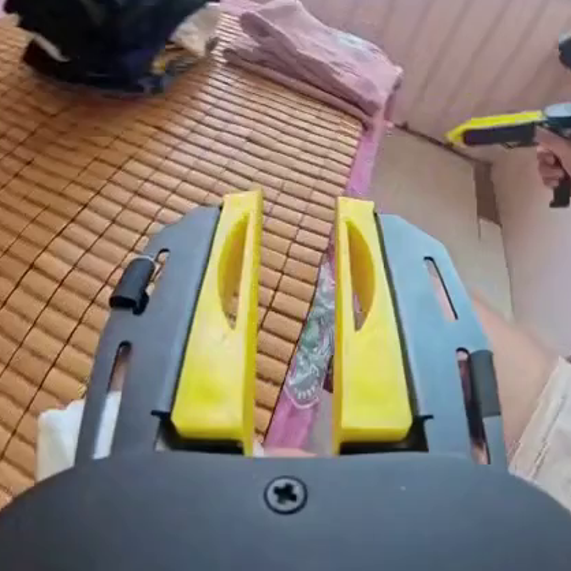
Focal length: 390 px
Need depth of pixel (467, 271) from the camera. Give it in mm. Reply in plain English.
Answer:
Maybe 1488 mm.
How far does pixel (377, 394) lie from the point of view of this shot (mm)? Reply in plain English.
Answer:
Approximately 73 mm.
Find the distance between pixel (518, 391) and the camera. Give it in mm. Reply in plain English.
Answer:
Close to 373 mm.
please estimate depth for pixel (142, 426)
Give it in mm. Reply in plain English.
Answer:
It's 67 mm away.
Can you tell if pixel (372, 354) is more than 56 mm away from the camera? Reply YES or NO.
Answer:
YES.
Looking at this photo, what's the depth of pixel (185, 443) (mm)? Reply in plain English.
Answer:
70 mm or so.
